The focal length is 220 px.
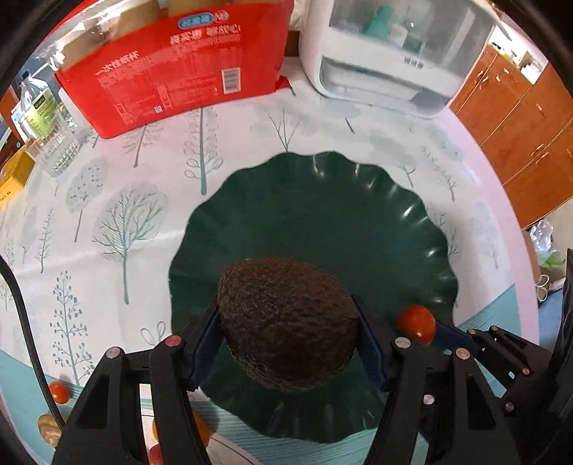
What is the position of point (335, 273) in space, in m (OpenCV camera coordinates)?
(0.040, 0.025, 0.173)

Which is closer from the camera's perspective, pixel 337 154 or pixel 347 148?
pixel 337 154

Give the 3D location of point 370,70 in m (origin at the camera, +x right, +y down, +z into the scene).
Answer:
(0.115, -0.232, 0.213)

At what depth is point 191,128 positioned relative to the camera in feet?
0.747

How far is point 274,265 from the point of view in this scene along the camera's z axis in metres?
0.095

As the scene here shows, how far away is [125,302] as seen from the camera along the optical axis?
154 millimetres

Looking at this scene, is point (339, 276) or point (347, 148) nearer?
point (339, 276)

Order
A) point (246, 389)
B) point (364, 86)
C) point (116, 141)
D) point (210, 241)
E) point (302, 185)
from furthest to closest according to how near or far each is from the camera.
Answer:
point (364, 86)
point (116, 141)
point (302, 185)
point (210, 241)
point (246, 389)

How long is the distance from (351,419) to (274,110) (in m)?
0.336

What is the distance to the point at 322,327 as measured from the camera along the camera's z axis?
8.1 centimetres

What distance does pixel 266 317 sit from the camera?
7.7 centimetres

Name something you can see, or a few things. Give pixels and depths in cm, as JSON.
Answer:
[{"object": "green scalloped plate", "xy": [358, 215], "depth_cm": 19.1}]

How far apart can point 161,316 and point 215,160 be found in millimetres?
161

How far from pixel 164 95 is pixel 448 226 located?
14.96 inches

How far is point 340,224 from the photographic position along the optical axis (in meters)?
0.188

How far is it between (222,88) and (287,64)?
0.570 ft

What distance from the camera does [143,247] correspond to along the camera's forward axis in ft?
0.569

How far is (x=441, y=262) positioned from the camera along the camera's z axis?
0.169m
